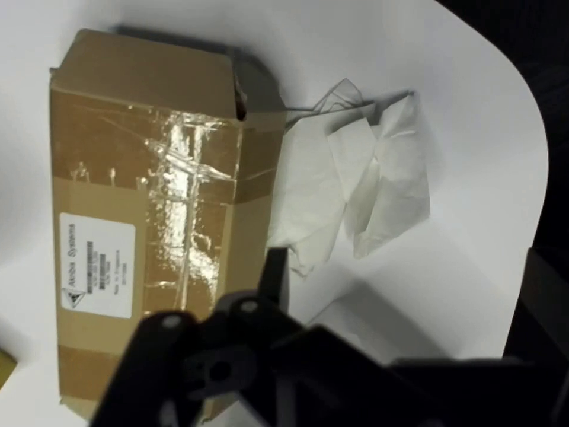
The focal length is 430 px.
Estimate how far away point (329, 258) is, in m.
0.386
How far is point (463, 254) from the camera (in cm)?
40.2
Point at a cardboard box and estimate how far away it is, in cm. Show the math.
Position in the image: (165, 163)
Edge pixels: (54, 225), (269, 220)
Apparent size = √((269 - 54)² + (225 - 220)²) = 215 px
Actual size ≈ 14.3 cm
Distance from the camera = focal length · actual size / apparent size = 430 · 14.3 / 215 = 28.6 cm
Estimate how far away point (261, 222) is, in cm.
31.9
